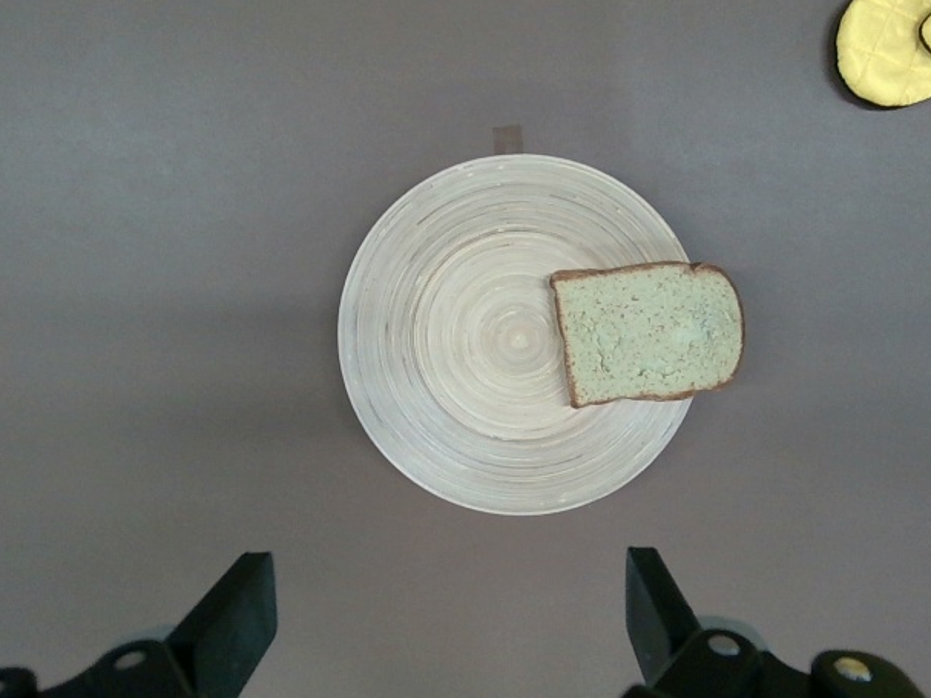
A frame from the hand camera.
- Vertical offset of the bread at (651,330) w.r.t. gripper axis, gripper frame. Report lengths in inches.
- 1.6 inches up
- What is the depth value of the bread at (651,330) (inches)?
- 18.6 inches
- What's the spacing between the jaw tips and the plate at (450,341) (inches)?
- 14.2 inches
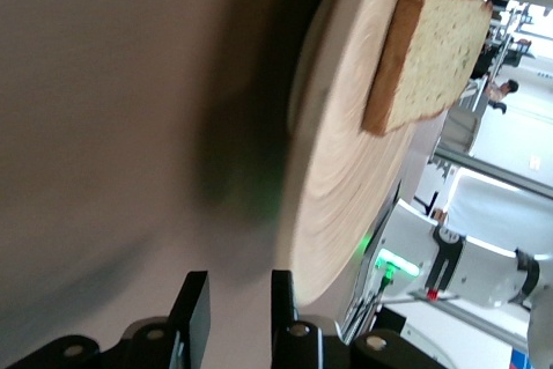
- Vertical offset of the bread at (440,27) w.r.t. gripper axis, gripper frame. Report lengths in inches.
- 4.4 inches up
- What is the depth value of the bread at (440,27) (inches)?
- 10.2 inches
